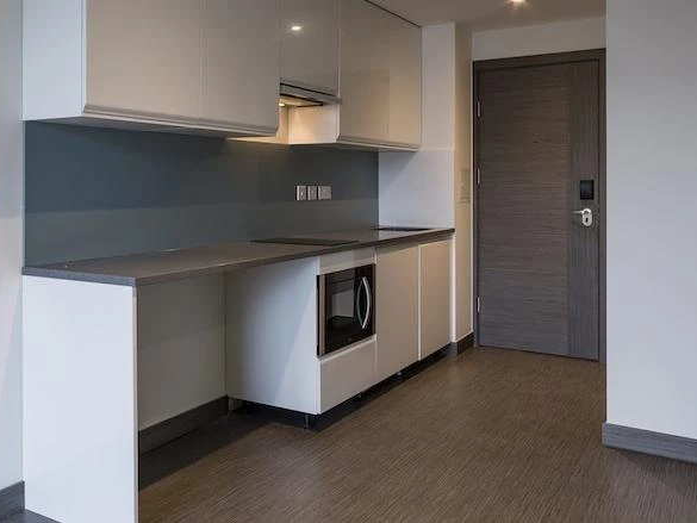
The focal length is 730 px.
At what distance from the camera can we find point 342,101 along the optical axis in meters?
4.02

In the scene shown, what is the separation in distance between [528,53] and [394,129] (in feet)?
3.90

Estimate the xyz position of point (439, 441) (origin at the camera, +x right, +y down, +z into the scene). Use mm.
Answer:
(414, 828, 3393)

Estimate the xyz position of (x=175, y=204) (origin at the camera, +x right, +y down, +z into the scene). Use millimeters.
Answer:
(-779, -258, 3245)

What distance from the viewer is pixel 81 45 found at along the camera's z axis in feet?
7.70

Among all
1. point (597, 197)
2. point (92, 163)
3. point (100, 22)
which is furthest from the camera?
point (597, 197)

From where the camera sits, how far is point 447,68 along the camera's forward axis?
4.94 metres

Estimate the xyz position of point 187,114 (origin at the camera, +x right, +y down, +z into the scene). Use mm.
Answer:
(-617, -562, 2767)

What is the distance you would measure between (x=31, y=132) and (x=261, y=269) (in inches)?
52.7

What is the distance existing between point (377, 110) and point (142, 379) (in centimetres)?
220

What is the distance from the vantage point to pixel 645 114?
10.5 ft

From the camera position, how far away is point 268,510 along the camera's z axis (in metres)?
2.63

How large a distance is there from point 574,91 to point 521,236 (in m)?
1.04

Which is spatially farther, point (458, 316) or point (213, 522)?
point (458, 316)

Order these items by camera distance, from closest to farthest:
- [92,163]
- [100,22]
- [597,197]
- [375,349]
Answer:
[100,22] → [92,163] → [375,349] → [597,197]

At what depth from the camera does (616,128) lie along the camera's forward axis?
3262mm

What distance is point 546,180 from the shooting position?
5118mm

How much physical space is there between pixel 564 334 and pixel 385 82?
2.14 meters

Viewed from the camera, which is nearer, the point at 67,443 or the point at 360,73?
the point at 67,443

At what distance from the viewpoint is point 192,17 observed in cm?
277

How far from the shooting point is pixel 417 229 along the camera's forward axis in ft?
16.1

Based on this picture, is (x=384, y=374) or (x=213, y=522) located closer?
(x=213, y=522)

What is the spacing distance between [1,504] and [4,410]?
331 millimetres
